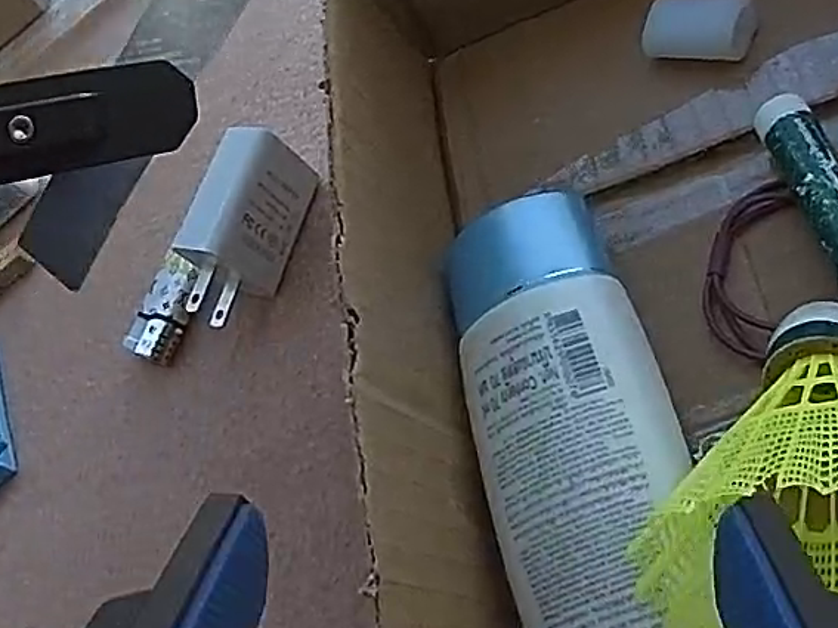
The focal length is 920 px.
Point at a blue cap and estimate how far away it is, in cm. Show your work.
Location: (529, 248)
Opposite edges: (447, 284), (592, 222)
Span in pixels = sqrt((592 - 447)^2 + (284 - 222)^2) = 158 px
True span: about 4.1 cm
Depth = focal length * true span / span in pixels = 920 * 4.1 / 158 = 23.9 cm
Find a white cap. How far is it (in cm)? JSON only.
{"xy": [698, 28], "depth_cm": 25.0}
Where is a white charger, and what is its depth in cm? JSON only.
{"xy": [247, 213], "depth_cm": 28.7}
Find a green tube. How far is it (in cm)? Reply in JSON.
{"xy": [831, 198], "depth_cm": 20.8}
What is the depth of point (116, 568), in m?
0.285
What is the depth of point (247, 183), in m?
0.286
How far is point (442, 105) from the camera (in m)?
0.298
